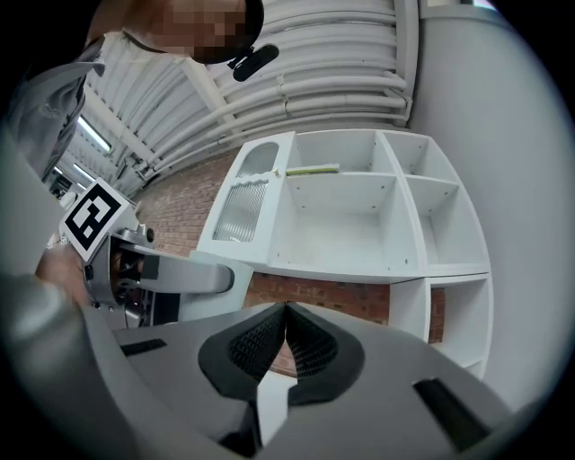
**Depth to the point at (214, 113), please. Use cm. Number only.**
94.8

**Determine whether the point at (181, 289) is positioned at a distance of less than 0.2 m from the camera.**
Yes.

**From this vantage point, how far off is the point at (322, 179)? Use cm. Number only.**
45.0

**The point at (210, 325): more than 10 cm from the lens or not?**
No.

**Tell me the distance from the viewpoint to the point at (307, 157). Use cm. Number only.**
69.5

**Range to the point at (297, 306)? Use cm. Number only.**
9.7

